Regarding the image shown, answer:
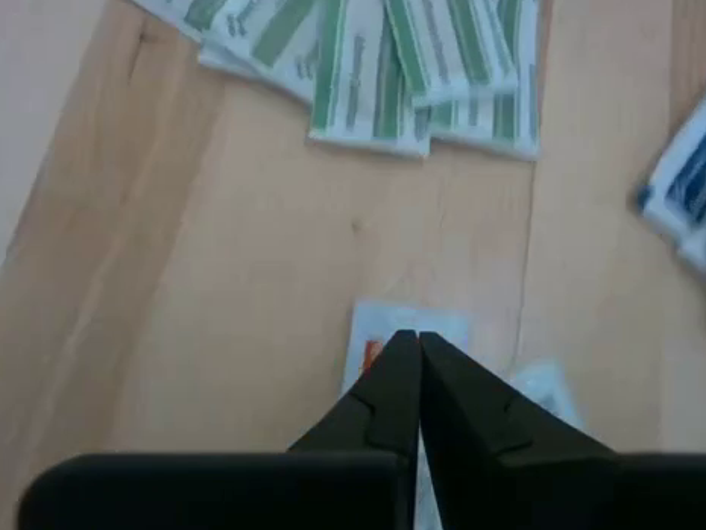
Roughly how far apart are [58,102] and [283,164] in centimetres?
6.4

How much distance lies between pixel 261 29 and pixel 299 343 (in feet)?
0.29

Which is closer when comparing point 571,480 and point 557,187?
point 571,480

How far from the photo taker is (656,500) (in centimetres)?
3.5

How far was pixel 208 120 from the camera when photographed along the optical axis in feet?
0.46

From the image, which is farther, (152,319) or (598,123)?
(598,123)

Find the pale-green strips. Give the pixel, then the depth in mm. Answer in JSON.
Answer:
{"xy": [386, 52], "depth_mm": 146}

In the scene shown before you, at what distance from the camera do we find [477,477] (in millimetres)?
65

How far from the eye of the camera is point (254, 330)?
128 mm

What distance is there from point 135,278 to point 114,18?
3.10 inches

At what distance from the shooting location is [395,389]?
0.08 m

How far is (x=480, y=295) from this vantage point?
136 mm

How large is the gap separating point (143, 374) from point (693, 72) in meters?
0.20

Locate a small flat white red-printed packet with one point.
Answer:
(392,328)

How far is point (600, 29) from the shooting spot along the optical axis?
163 mm

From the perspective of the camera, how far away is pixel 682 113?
158 mm

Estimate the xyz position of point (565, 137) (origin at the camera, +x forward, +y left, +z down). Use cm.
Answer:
(15.1, -6.6, -4.0)

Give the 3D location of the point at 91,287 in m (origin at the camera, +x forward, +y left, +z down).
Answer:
(0.127, 0.066, 0.006)
